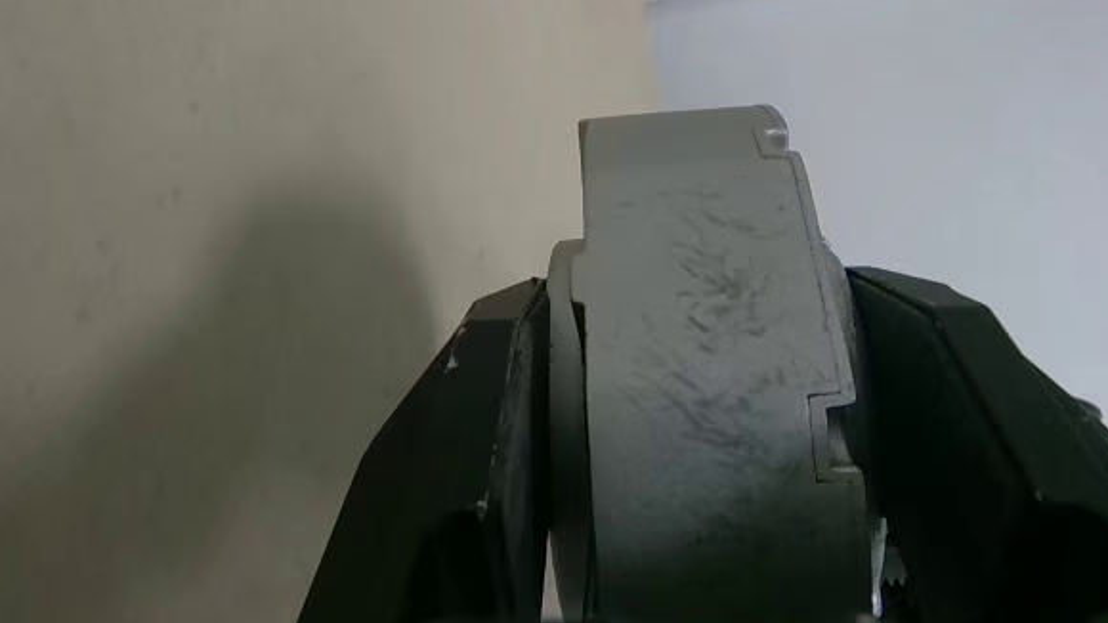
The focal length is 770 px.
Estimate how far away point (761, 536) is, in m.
0.072
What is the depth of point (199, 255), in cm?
11.4
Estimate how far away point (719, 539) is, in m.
0.072
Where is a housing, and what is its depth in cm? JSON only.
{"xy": [707, 385], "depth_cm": 7.8}
